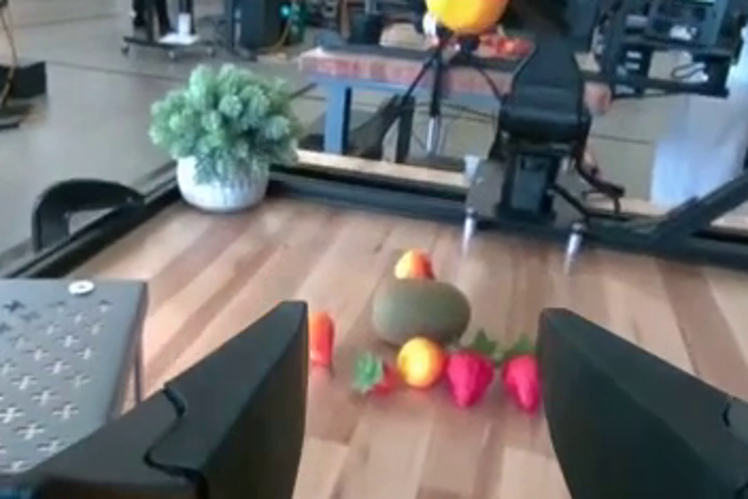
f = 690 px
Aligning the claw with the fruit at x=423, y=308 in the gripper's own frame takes 3.2 cm right and 16.8 cm down.
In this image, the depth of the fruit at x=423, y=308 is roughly 49.4 cm.
